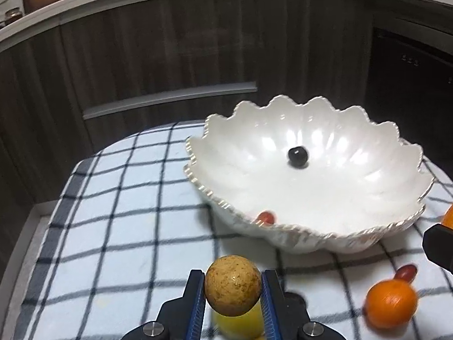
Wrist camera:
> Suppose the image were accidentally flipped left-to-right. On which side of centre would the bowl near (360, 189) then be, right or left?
left
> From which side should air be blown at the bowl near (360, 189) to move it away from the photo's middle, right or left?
left
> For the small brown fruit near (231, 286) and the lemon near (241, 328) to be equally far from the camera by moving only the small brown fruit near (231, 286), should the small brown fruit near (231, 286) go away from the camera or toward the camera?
away from the camera
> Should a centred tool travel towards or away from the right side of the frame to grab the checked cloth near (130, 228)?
away from
